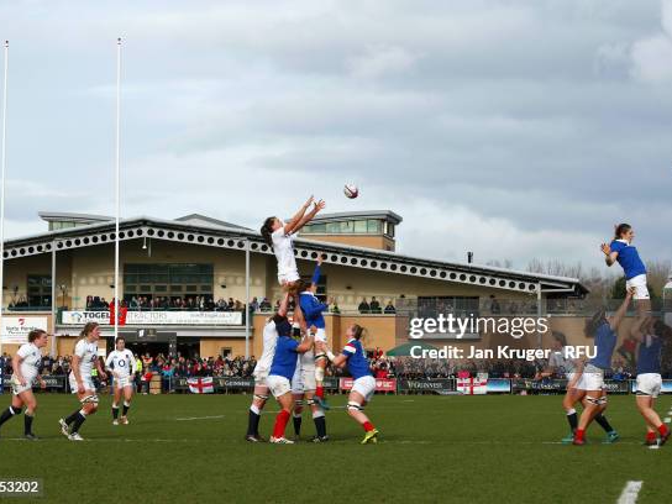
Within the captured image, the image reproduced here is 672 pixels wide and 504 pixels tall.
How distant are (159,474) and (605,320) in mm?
7849

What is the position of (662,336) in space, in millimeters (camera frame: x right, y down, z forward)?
(15338, 3973, 55021)

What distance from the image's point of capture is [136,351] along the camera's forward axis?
3074 inches

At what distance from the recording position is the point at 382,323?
245 feet

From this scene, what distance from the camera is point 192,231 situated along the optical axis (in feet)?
249

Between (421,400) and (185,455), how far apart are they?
30986mm

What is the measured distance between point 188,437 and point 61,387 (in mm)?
41732

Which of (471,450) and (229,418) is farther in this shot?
(229,418)

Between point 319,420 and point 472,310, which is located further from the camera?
point 472,310

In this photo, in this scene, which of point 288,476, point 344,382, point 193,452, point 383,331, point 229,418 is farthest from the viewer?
point 383,331

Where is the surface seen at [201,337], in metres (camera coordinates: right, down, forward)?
(-8.76, 5.61, 76.37)

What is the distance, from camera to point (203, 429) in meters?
23.9

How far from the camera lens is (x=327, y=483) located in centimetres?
1262

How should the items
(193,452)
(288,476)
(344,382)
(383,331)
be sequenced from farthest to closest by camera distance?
(383,331), (344,382), (193,452), (288,476)

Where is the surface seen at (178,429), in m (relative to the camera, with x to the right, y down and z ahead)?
(-3.26, 3.67, 24.21)

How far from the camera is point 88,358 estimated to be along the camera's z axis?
23.6 meters

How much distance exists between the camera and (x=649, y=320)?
17598 mm

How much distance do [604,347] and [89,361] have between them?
426 inches

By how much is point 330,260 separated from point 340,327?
4.50 m

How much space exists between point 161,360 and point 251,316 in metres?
13.9

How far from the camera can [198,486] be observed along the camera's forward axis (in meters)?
12.4

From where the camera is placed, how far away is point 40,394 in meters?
56.4

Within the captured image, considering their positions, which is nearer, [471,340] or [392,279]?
[471,340]
